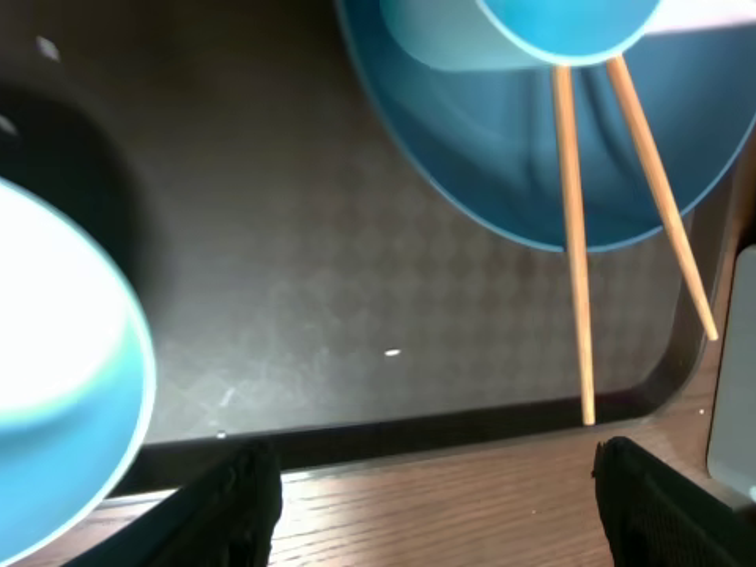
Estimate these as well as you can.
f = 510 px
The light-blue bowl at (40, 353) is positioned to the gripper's left.
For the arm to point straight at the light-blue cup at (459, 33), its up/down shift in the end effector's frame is 2.9 in up.
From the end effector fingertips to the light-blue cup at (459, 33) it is 4.8 in.
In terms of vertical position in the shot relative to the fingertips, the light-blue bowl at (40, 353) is further up.
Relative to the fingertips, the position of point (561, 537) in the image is lower.
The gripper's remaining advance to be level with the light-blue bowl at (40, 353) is 2.7 in.
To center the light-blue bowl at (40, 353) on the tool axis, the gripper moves 5.1 in to the left and 0.9 in down.
